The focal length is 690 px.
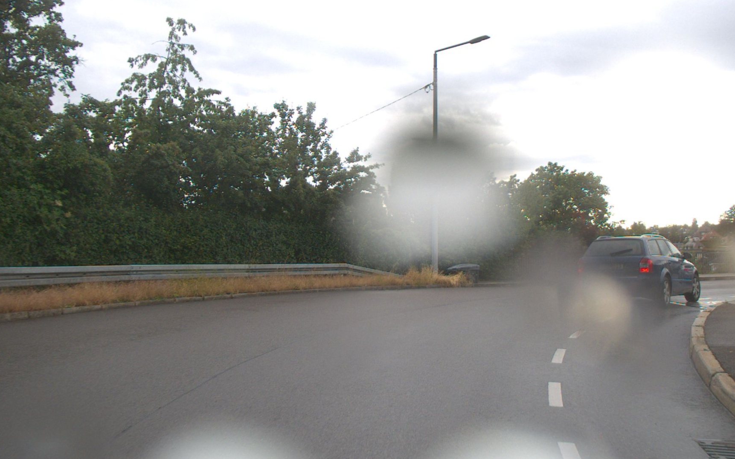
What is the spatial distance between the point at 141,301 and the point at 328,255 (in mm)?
10355

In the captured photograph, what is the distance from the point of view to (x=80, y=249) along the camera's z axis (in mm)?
16270

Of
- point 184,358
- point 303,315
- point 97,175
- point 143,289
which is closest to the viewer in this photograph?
point 184,358

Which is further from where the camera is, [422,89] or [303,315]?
[422,89]

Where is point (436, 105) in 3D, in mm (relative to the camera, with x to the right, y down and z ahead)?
(2527, -4336, 25275)

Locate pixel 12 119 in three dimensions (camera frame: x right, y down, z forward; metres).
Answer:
(-7.43, -2.19, 14.38)

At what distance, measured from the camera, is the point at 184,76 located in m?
19.8

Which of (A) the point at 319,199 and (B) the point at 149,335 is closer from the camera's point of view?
(B) the point at 149,335

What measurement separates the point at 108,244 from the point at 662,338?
12.9m

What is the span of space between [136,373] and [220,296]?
9.06 meters

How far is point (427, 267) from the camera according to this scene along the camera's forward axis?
24592 millimetres

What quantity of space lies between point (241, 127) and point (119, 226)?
6.43 meters

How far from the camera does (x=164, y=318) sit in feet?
38.2

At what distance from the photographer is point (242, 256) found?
20.8 m

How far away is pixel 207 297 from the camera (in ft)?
51.3

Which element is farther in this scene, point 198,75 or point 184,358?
point 198,75

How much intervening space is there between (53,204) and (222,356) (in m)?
9.58

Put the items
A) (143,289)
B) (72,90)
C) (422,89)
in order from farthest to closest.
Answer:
(422,89) > (72,90) > (143,289)

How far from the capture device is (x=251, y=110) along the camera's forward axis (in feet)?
76.0

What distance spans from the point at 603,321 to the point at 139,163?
582 inches

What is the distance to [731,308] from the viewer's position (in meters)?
11.3

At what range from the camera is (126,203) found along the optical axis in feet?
60.9

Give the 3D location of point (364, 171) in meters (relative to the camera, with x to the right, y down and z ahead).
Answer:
(-0.13, -2.04, 25.10)
